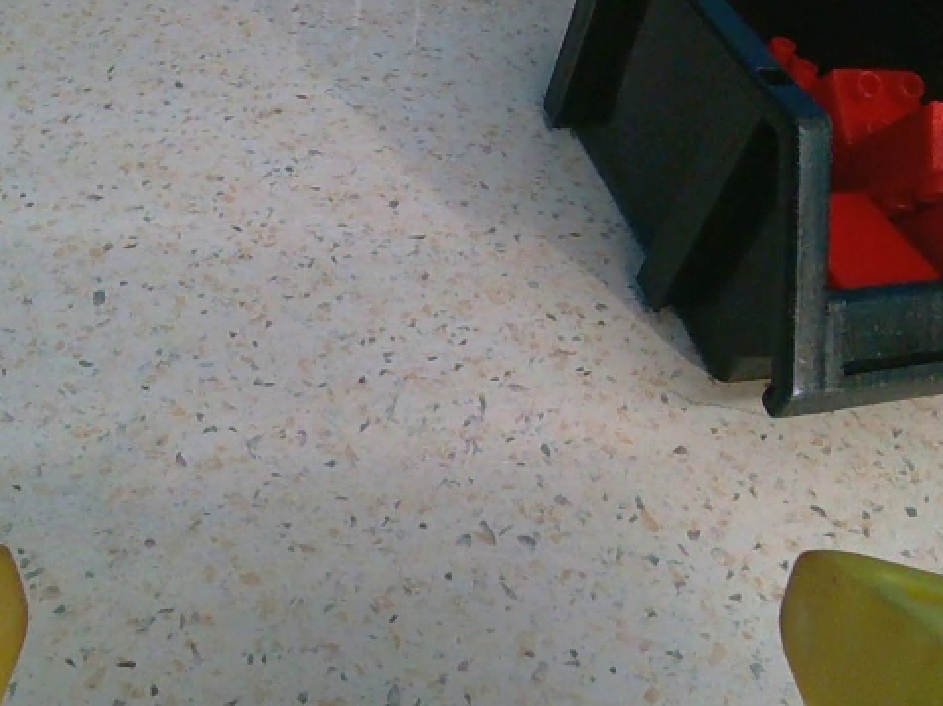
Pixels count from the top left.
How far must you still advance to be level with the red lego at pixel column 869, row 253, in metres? 0.126
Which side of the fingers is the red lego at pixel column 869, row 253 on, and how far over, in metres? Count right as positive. +0.127
